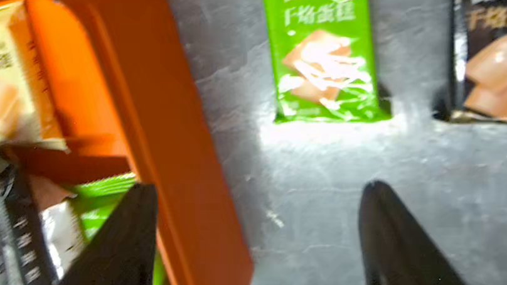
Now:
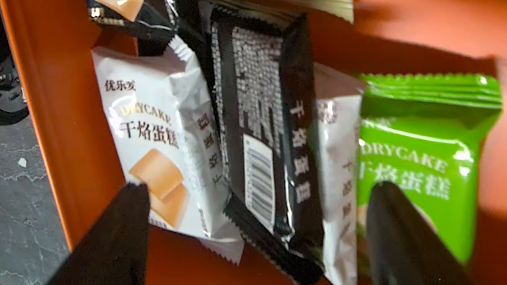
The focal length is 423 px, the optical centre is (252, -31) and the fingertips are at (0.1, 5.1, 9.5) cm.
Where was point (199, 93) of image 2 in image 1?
out of view
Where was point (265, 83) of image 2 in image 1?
[3, 210]
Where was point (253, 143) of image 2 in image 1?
[9, 250]
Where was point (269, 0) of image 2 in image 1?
[13, 151]
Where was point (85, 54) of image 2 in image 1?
out of view
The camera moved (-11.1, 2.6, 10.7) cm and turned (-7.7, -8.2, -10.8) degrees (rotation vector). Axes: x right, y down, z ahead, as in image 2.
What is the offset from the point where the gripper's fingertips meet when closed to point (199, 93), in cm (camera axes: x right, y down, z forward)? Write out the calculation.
In image 1: out of view, so can't triangulate
Estimated depth ≈ 15.5 cm
Right of the camera ≈ -2.0 cm
Down from the camera ≈ 4.2 cm
Offset = (right, down, depth) - fingertips = (-2.0, 4.2, 15.5) - (0.1, 5.1, 9.5) = (-2.1, -0.9, 6.0) cm
Between the fingers? no
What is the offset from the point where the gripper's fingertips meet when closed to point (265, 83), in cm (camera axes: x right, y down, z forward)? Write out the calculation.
In image 1: (3, 210)
Lens distortion: small
Corrected for the turn = (3, 210) rotated by (7.7, 8.2, 10.8) degrees = (59, 88)
Parallax in x = 59 - 265 = -206 px
Pixels from centre = 59 - 252 = -193 px
Depth = (focal length * move right - pixels from centre * move ahead) / parallax = (423 * (-11.1) - (-193) * 10.7) / (-206) = (-4695.3 - (-2065.1)) / (-206) = -2630.2 / (-206) = 12.8 cm
Right of the camera ≈ 0.4 cm
Down from the camera ≈ 3.2 cm
Offset = (right, down, depth) - fingertips = (0.4, 3.2, 12.8) - (0.1, 5.1, 9.5) = (0.3, -1.9, 3.3) cm
Between the fingers? no
